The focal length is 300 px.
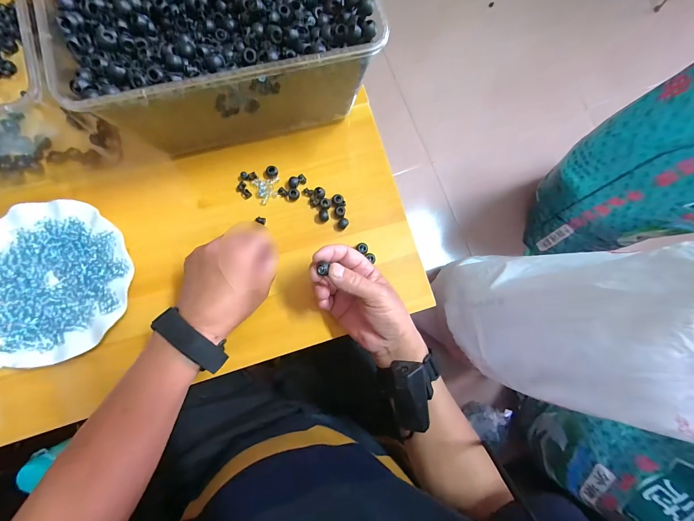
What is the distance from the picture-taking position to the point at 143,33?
306 millimetres

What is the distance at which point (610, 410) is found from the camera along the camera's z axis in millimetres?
361

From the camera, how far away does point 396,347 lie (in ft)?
1.066

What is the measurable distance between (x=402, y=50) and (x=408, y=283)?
1.322 metres

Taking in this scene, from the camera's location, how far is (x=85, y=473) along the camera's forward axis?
0.235 m

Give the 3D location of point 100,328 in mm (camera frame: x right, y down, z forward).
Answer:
(-281, 78, 341)

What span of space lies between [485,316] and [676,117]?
1.481 feet

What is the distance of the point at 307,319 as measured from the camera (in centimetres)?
38.0

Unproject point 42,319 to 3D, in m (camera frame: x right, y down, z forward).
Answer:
(-0.350, 0.068, 0.342)

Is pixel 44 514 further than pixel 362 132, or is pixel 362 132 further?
pixel 362 132

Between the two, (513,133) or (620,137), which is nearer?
(620,137)

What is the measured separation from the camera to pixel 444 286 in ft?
2.404

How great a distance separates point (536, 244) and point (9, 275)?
3.666ft

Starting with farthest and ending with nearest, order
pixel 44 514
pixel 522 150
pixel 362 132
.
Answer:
pixel 522 150, pixel 362 132, pixel 44 514

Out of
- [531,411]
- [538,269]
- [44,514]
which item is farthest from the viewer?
[531,411]

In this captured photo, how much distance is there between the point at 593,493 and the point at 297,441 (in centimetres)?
58.3

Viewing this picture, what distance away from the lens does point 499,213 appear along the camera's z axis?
1077 mm

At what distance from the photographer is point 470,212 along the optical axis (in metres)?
1.178

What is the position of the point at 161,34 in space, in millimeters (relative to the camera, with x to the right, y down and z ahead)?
(-198, -242, 319)

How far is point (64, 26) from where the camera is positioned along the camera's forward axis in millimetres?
265

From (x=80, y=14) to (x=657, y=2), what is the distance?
1.739m

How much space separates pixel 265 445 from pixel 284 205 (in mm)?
298

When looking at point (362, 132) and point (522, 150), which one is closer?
point (362, 132)
